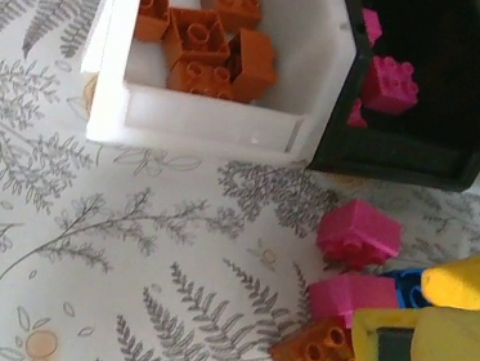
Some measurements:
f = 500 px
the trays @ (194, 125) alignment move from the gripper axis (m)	right 0.01; down 0.02
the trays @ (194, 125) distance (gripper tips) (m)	0.16
